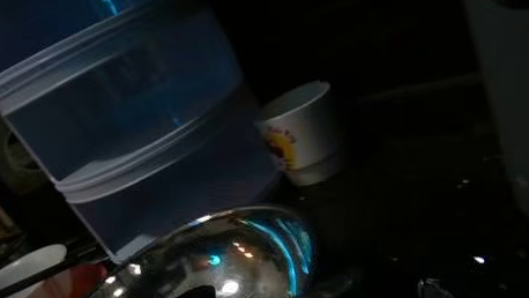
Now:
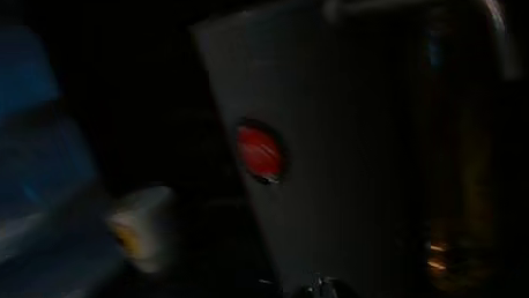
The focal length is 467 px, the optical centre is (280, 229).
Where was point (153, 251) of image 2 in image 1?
[313, 157]
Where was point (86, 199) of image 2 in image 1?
[233, 106]
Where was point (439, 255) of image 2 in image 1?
out of view
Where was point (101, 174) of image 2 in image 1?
[246, 76]
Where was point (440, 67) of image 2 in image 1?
out of view
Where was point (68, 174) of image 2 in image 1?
[213, 79]
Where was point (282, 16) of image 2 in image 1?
out of view
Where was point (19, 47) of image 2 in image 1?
out of view
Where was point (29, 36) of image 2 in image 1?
out of view
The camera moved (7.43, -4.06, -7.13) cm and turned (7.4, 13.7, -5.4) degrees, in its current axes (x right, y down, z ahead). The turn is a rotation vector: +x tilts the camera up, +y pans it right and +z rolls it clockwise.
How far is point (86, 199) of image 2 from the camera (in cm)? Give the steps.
Match in image 1: (233, 106)
Lens distortion: small
With the camera's turn undone = (233, 106) rotated by (-7.4, -13.7, 5.4) degrees = (128, 155)
Disparity in y = 155 − 199 = -44 px
Pixels from centre = 155 − 229 = -74 px
Depth = (focal length × move down − pixels from centre × move ahead) ÷ disparity = (467 × (-4.06) − (-74) × (-7.13)) ÷ (-44) = (-1896.02 − 527.62) ÷ (-44) = -2423.64 ÷ (-44) = 55.1 cm
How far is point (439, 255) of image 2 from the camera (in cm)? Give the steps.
Match in image 1: out of view, so can't triangulate
Estimated depth ≈ 33.7 cm
